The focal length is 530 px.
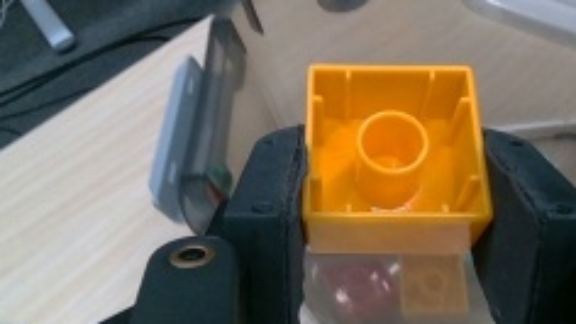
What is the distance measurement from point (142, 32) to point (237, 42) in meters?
1.492

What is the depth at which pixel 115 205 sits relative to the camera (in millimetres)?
377

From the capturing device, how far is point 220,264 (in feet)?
0.229

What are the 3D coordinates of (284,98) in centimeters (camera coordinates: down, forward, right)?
(-3.7, 30.9, -0.1)

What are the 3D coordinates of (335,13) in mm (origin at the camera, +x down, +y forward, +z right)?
(-79, 279, 26)

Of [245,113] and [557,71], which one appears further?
[557,71]

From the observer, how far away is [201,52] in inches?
18.31

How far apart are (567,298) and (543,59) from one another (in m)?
0.259

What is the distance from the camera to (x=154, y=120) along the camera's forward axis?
42.3cm

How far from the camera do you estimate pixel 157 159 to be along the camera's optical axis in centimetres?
23.4

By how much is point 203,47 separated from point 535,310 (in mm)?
428

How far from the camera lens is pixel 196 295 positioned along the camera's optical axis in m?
0.064

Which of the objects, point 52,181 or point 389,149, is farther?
point 52,181

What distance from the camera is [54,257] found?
36.2cm

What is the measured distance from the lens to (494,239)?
87 millimetres

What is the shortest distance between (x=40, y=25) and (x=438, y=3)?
1.730 metres

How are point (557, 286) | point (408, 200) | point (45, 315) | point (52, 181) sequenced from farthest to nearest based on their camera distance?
point (52, 181) → point (45, 315) → point (408, 200) → point (557, 286)

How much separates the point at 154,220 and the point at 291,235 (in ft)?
0.970

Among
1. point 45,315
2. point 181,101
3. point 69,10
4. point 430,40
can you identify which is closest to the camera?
point 181,101

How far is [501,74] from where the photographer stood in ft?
0.999

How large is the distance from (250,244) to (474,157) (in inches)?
1.81

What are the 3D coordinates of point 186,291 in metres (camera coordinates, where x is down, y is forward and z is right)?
(0.015, 0.065, -0.012)

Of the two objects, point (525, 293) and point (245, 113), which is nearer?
point (525, 293)
